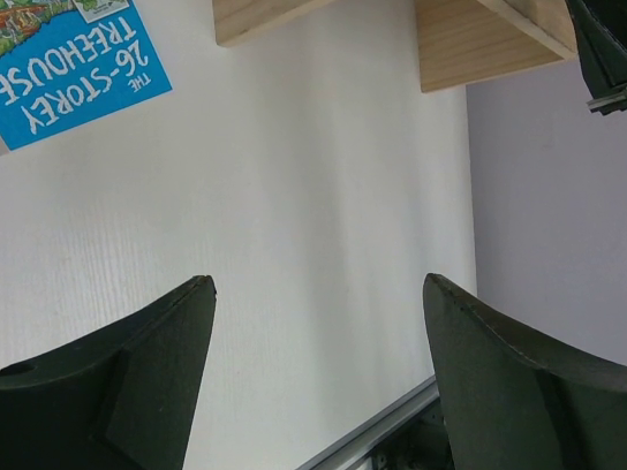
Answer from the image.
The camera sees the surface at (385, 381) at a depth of 24 in.
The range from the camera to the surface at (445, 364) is 5 in.
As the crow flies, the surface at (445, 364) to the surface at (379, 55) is 22 in.
